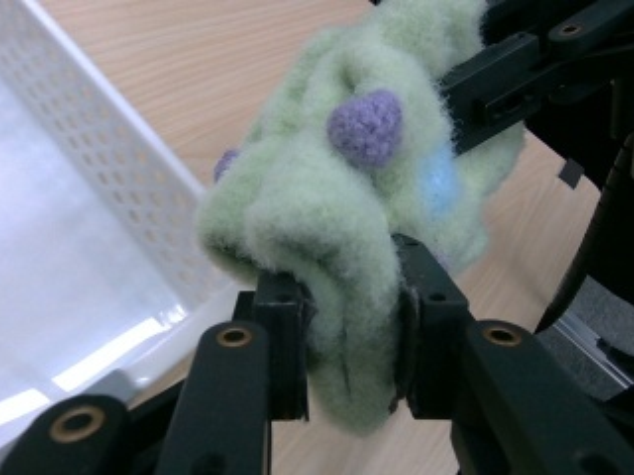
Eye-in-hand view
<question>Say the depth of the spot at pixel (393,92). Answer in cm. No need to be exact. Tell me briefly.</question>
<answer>The camera is 10 cm from the spot at pixel (393,92).</answer>
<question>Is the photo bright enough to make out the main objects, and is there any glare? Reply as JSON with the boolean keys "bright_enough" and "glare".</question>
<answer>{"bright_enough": true, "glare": true}</answer>
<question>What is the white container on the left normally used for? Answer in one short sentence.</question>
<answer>It is normally used for holding or storing things.</answer>
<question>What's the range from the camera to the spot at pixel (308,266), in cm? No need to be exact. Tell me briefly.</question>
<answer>It's 8 cm away.</answer>
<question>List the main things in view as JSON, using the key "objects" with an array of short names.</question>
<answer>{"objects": ["black gripper jaws", "pale green fuzzy item with purple bobbles", "white plastic basket", "wood-grain surface", "black mechanical arm parts"]}</answer>
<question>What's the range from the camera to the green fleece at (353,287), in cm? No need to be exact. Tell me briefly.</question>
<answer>It's 8 cm away.</answer>
